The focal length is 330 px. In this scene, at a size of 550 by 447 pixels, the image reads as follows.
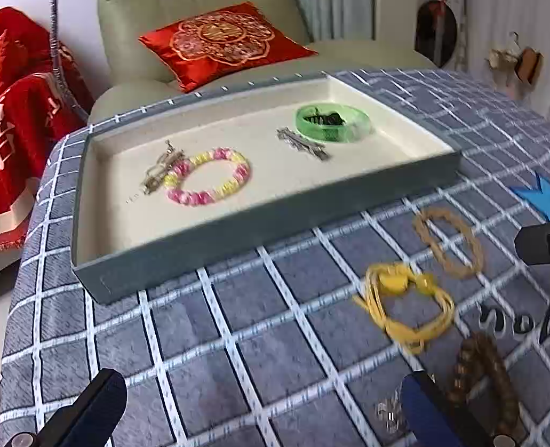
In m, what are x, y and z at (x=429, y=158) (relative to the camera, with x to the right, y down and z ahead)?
(0.111, -0.051, 0.219)

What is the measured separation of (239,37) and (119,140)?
728 millimetres

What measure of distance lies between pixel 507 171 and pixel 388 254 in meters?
0.202

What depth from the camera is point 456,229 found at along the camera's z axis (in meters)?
0.212

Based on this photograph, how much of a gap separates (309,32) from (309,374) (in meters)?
1.467

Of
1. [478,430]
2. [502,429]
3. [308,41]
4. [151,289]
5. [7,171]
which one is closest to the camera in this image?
[478,430]

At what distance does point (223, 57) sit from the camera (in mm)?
826

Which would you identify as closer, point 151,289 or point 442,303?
point 442,303

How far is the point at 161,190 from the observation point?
0.839 ft

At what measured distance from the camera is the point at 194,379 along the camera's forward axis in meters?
0.142

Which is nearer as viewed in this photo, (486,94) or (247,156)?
(247,156)

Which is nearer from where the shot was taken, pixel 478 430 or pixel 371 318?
pixel 478 430

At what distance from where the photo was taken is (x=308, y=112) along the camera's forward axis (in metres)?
0.330

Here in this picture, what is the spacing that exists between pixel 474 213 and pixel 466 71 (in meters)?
2.495

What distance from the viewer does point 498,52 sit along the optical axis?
1.591 m

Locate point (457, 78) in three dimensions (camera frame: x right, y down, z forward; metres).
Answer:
(0.352, -0.297, 0.530)

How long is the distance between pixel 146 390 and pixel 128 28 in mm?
1200

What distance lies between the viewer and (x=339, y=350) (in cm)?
15.1

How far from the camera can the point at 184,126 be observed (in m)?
0.341

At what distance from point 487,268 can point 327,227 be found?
114mm

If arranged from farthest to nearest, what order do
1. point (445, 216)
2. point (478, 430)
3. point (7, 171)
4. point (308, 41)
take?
1. point (308, 41)
2. point (7, 171)
3. point (445, 216)
4. point (478, 430)

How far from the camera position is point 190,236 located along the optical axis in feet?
0.569

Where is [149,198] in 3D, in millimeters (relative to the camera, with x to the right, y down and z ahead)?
(-100, -23, 251)
